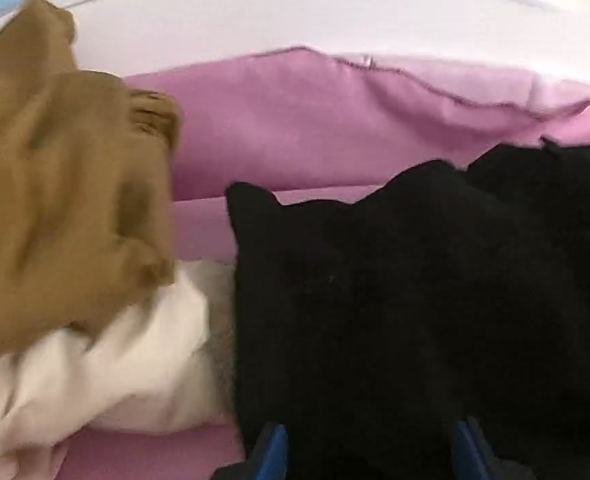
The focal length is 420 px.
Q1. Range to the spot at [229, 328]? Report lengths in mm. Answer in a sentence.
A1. I'd say 138 millimeters.

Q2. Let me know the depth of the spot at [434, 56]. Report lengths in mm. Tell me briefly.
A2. Roughly 326 millimeters.

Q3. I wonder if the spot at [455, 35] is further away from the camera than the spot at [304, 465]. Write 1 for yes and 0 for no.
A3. 1

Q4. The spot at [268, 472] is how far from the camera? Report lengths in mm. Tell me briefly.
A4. Depth: 87 millimeters.

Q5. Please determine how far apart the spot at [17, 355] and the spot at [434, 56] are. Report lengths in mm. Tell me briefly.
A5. 355 millimeters

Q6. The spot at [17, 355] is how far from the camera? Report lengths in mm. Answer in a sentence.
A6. Its depth is about 103 millimeters.

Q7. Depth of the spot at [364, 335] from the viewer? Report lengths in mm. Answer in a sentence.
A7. Its depth is about 125 millimeters.

